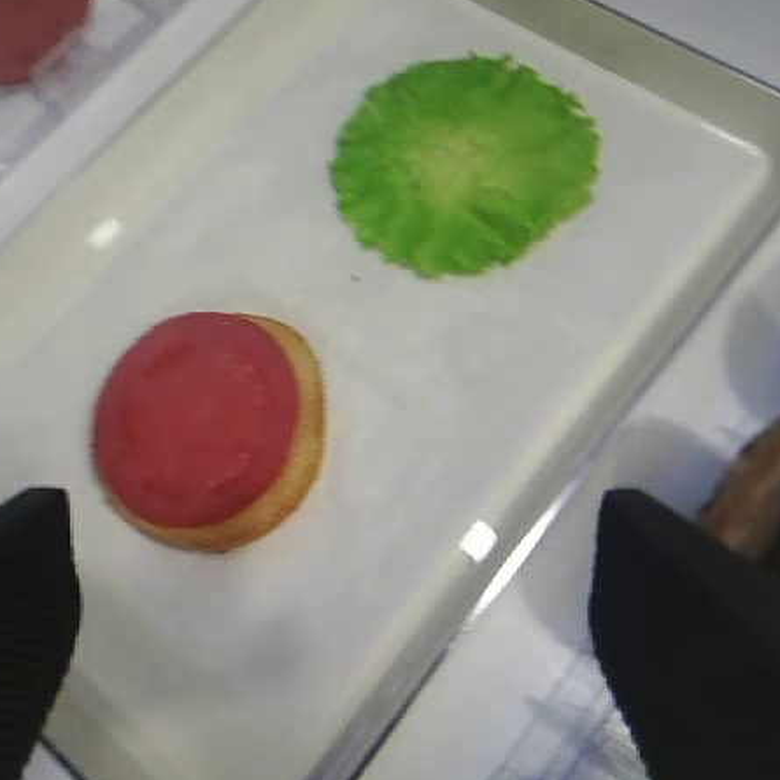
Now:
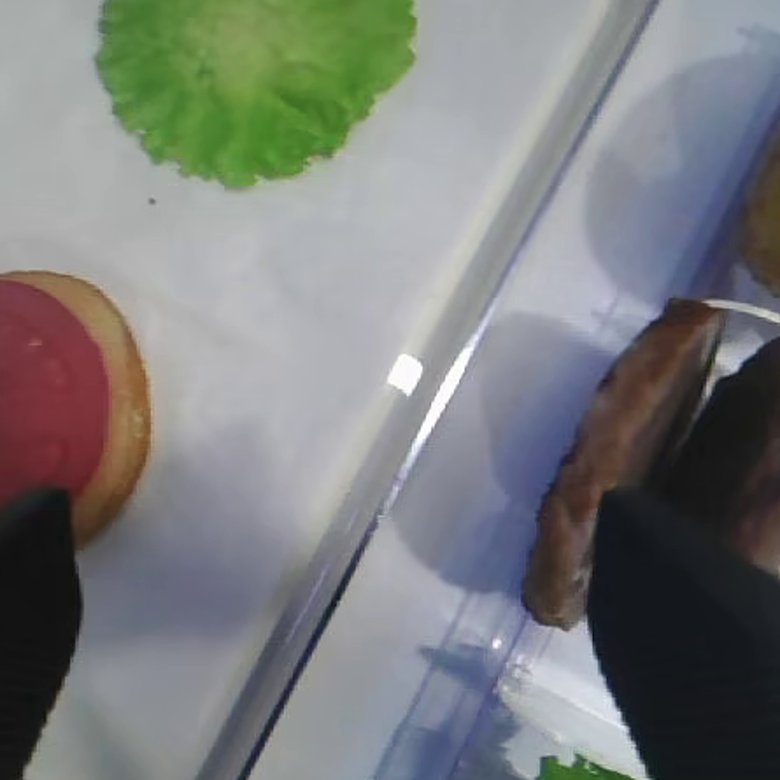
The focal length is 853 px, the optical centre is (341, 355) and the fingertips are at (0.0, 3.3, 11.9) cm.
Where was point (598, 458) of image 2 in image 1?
[734, 506]
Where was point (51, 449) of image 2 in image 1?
[244, 456]
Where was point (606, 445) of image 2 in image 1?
[742, 496]
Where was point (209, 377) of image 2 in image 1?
[377, 424]
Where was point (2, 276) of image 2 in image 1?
[231, 314]
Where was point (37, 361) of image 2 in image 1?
[246, 385]
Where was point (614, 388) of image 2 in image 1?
[753, 454]
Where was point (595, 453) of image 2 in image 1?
[731, 501]
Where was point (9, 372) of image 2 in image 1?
[222, 389]
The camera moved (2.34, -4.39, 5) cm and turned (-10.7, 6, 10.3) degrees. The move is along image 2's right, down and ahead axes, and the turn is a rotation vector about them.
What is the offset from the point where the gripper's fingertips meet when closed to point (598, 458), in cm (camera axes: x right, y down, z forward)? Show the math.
Same point in image 1: (734, 506)
Lens distortion: small
Without the rotation = (734, 506) rotated by (10.7, -6, -10.3) degrees = (633, 282)
Disparity in y = 282 - 458 = -176 px
Pixels from centre = 282 - 355 = -73 px
Depth = (focal length * move down - pixels from centre * move ahead) / disparity = (853 * (-4.39) - (-73) * 5) / (-176) = (-3744.67 - (-365)) / (-176) = -3379.67 / (-176) = 19.2 cm
Right of the camera = (x - centre x) * depth / focal length = (598 - 341) * 19.2 / 853 = 5.8 cm
Down from the camera = (y - centre y) * depth / focal length = (458 - 355) * 19.2 / 853 = 2.3 cm
Offset = (right, down, depth) - fingertips = (5.8, 2.3, 19.2) - (0.0, 3.3, 11.9) = (5.8, -1.0, 7.3) cm
Is that point where the fingertips would close? no
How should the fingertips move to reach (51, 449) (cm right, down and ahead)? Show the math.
Same point in image 1: (244, 456)
Lens distortion: small
Without the rotation = (244, 456) rotated by (10.7, -6, -10.3) degrees = (159, 321)
Disparity in y = 321 - 449 = -128 px
Pixels from centre = 321 - 355 = -34 px
Depth = (focal length * move down - pixels from centre * move ahead) / disparity = (853 * (-4.39) - (-34) * 5) / (-128) = (-3744.67 - (-170)) / (-128) = -3574.67 / (-128) = 27.9 cm
Right of the camera = (x - centre x) * depth / focal length = (51 - 341) * 27.9 / 853 = -9.5 cm
Down from the camera = (y - centre y) * depth / focal length = (449 - 355) * 27.9 / 853 = 3.1 cm
Offset = (right, down, depth) - fingertips = (-9.5, 3.1, 27.9) - (0.0, 3.3, 11.9) = (-9.5, -0.2, 16.0) cm
Is that point where the fingertips would close? no
